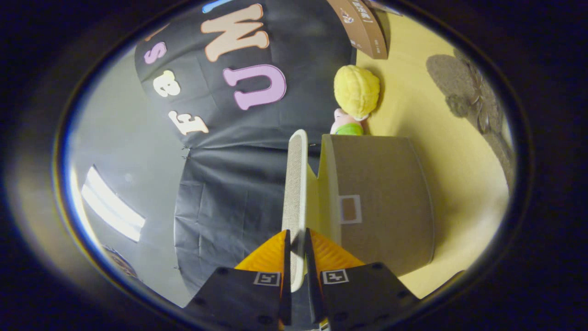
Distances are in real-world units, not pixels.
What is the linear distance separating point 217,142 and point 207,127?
18.6cm

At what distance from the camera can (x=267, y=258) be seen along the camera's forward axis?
0.088m

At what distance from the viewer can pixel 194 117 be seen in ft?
2.820

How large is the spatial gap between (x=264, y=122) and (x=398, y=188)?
2.849 ft

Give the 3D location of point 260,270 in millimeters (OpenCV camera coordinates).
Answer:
(-23, 71, 72)

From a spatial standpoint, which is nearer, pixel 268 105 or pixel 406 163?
pixel 406 163

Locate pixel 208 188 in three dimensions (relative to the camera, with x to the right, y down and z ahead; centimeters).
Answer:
(-70.1, 15.4, 103.9)

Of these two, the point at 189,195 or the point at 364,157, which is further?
the point at 189,195

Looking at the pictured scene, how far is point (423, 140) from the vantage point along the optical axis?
0.610 ft

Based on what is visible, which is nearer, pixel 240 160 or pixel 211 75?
pixel 211 75

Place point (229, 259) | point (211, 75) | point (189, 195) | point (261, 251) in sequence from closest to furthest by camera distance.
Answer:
point (261, 251), point (211, 75), point (229, 259), point (189, 195)

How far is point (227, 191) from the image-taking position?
0.991 metres

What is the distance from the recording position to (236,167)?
3.437 feet

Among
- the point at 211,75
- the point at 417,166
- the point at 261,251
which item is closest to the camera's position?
the point at 261,251

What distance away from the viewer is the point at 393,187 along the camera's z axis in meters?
0.173

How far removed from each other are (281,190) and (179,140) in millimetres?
1264

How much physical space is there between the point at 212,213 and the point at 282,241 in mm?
1081

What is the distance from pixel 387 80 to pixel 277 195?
2.791 feet

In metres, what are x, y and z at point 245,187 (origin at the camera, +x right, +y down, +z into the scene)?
(-0.351, 0.128, 0.971)

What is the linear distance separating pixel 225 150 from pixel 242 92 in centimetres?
58.9

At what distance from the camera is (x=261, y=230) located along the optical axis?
0.846 metres

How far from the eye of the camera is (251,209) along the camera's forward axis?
35.83 inches

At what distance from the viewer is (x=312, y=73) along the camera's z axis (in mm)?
539
